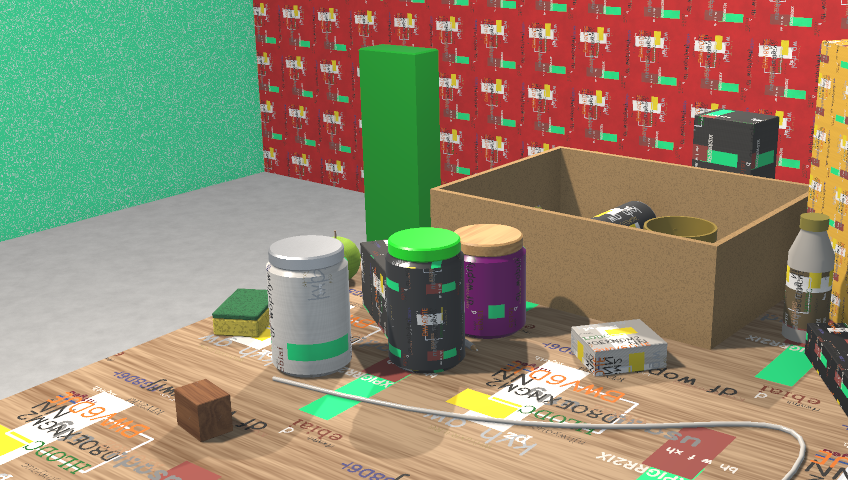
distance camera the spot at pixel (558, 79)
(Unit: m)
4.0 m
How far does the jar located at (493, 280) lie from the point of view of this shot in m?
1.2 m
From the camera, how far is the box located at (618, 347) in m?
1.1 m
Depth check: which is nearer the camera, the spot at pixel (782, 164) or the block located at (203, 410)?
the block located at (203, 410)
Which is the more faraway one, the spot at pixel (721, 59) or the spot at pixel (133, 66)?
the spot at pixel (133, 66)
